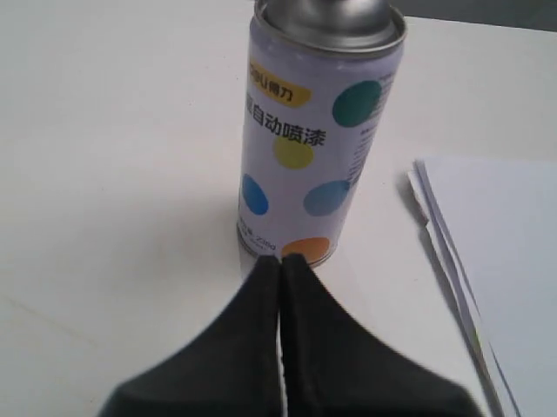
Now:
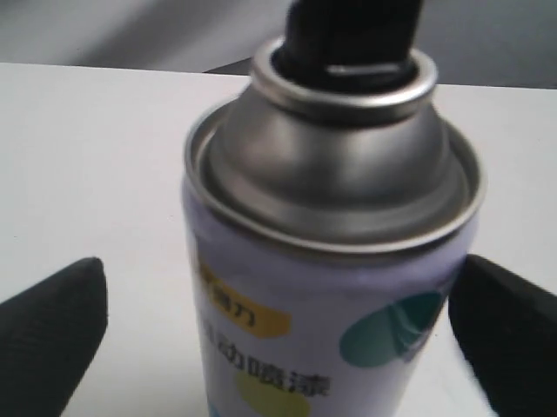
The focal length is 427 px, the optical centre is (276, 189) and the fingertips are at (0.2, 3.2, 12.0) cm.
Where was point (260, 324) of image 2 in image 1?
[294, 99]
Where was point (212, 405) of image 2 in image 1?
[248, 176]
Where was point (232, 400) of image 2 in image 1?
[268, 164]
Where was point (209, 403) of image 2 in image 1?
[244, 178]
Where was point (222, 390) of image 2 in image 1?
[262, 159]
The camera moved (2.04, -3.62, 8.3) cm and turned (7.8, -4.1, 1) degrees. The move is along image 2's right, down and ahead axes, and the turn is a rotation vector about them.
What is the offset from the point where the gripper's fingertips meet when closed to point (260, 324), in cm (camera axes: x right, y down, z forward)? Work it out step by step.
In image 1: (294, 99)
Lens distortion: small
Without the rotation = (294, 99) rotated by (-7.8, 4.1, -1) degrees = (323, 158)
Disparity in y = 158 - 324 = -166 px
Pixels from centre = 158 - 189 = -31 px
Depth = (focal length * move down - pixels from centre * move ahead) / disparity = (427 * (-3.62) - (-31) * 8.3) / (-166) = (-1545.74 - (-257.3)) / (-166) = -1288.44 / (-166) = 7.8 cm
Right of the camera = (x - centre x) * depth / focal length = (260 - 276) * 7.8 / 427 = -0.3 cm
Down from the camera = (y - centre y) * depth / focal length = (324 - 189) * 7.8 / 427 = 2.5 cm
From the fingertips = (right, down, depth) - fingertips = (-0.3, 2.5, 7.8) - (0.2, 3.2, 12.0) = (-0.5, -0.7, -4.2) cm
Between the fingers? no
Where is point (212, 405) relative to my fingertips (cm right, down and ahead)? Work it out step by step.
In image 1: (248, 176)
Lens distortion: small
Without the rotation = (248, 176) rotated by (-7.8, 4.1, -1) degrees = (279, 235)
Disparity in y = 235 - 405 = -170 px
Pixels from centre = 235 - 189 = 46 px
Depth = (focal length * move down - pixels from centre * move ahead) / disparity = (427 * (-3.62) - 46 * 8.3) / (-170) = (-1545.74 - 381.8) / (-170) = -1927.54 / (-170) = 11.3 cm
Right of the camera = (x - centre x) * depth / focal length = (212 - 276) * 11.3 / 427 = -1.7 cm
Down from the camera = (y - centre y) * depth / focal length = (405 - 189) * 11.3 / 427 = 5.7 cm
From the fingertips = (right, down, depth) - fingertips = (-1.7, 5.7, 11.3) - (0.2, 3.2, 12.0) = (-1.9, 2.5, -0.7) cm
Between the fingers? no
